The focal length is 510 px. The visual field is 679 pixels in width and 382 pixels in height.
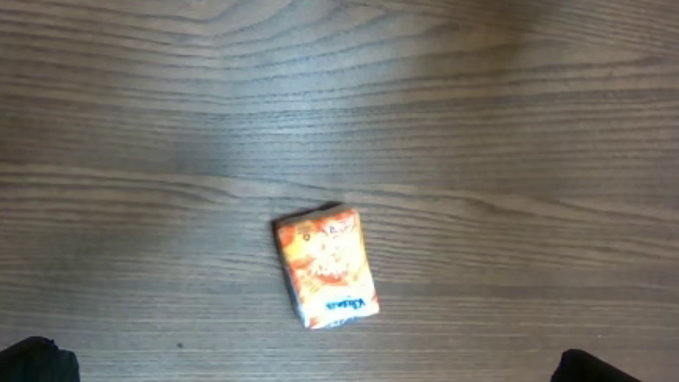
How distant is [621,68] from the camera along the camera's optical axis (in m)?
0.41

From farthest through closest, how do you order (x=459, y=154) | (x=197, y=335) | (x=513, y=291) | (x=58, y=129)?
(x=513, y=291) → (x=459, y=154) → (x=197, y=335) → (x=58, y=129)

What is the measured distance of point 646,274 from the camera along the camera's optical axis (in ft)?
1.48

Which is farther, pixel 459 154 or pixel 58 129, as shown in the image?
pixel 459 154

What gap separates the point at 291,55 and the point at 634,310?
36.6 centimetres

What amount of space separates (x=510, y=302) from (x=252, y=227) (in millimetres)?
217

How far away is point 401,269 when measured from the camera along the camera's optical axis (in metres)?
0.38

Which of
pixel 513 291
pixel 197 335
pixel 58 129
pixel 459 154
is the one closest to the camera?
pixel 58 129

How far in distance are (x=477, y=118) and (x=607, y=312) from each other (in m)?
0.21

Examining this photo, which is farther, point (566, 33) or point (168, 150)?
point (566, 33)

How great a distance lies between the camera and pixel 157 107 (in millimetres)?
312

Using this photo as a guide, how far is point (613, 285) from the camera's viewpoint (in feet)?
1.46

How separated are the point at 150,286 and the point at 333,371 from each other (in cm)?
14.7

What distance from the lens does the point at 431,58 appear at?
36.2 centimetres

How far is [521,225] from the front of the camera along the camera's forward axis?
1.331ft

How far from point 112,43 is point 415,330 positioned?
0.953ft

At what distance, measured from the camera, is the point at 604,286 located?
0.44 meters

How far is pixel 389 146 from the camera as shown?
36.2 cm

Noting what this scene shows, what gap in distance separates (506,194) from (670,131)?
16.0cm

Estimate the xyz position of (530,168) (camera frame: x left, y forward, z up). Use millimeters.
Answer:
(-146, 400, 17)

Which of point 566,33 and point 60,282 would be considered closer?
point 60,282

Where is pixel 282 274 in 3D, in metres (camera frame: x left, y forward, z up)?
(0.040, 0.353, -0.058)

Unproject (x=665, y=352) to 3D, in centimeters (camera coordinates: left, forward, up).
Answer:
(-29.3, 47.4, -14.6)
